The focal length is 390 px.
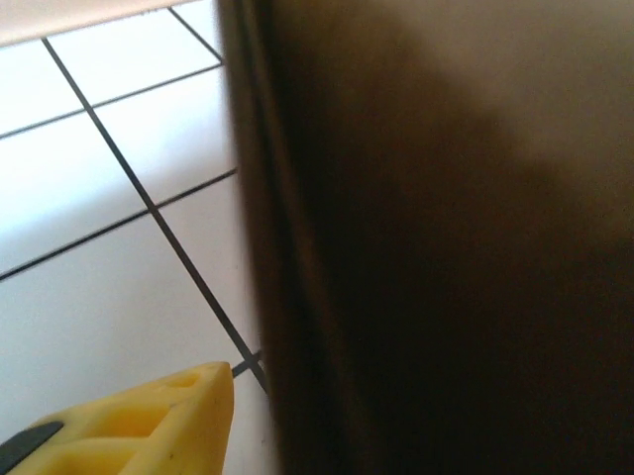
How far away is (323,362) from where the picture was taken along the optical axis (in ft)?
0.524

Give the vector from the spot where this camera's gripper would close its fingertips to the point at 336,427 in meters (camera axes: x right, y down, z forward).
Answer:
(0.007, 0.036, 0.052)

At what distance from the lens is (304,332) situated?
6.65 inches

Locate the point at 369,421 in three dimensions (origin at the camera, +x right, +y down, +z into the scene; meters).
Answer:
(0.020, 0.068, 0.145)

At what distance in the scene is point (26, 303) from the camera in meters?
0.174

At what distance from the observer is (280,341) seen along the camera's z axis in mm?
170

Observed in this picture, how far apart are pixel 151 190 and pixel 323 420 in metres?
0.150

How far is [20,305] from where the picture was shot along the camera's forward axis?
0.569 ft

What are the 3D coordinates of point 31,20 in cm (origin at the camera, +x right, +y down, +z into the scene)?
(-22.2, -17.2, 30.4)

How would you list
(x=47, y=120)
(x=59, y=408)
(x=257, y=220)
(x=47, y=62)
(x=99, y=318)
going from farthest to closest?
(x=47, y=62)
(x=47, y=120)
(x=257, y=220)
(x=99, y=318)
(x=59, y=408)

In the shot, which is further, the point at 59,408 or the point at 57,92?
the point at 57,92

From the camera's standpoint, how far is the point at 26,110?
9.68 inches

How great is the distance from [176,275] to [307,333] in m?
0.070

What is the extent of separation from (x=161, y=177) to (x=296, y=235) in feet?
0.289

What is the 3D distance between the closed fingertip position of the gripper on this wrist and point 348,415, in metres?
0.063

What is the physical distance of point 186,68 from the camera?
0.924 ft

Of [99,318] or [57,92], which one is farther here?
[57,92]

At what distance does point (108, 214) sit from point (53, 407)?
0.313ft

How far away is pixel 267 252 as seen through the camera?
0.637ft

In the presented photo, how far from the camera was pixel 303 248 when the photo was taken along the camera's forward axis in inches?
7.55

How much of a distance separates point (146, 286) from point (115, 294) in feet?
0.045

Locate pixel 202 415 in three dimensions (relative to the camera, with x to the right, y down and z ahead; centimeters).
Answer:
(-2.0, 3.1, 6.9)

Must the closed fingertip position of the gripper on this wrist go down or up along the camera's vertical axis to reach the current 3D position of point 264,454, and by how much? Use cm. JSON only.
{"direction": "down", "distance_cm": 4.7}

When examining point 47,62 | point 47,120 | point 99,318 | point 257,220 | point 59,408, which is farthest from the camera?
point 47,62

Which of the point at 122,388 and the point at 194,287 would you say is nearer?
the point at 122,388

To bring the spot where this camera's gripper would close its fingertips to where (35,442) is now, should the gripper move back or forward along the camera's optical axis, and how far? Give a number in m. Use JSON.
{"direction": "back", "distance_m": 0.035}

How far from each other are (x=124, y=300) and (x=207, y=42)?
0.727 feet
